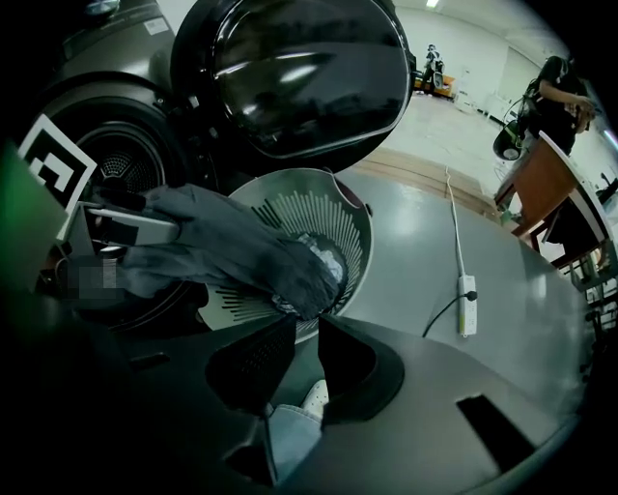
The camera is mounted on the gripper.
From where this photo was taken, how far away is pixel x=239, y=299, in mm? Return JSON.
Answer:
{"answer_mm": 336}
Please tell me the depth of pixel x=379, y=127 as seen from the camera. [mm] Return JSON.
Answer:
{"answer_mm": 232}
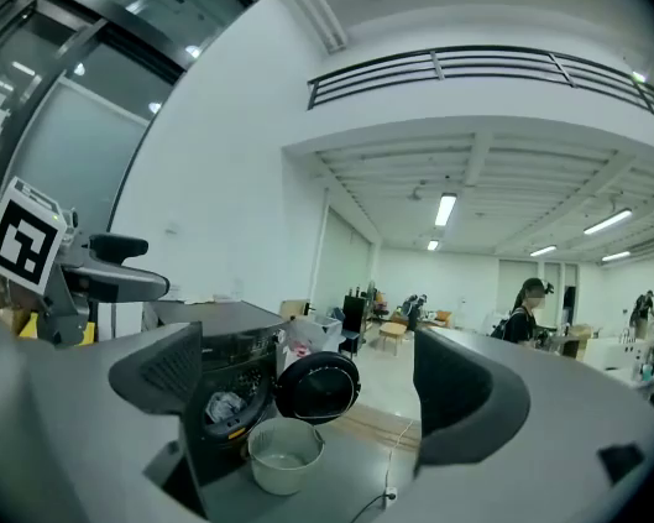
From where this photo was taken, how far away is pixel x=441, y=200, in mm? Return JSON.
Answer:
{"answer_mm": 2216}
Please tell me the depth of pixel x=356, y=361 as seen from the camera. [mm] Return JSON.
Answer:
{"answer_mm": 3063}
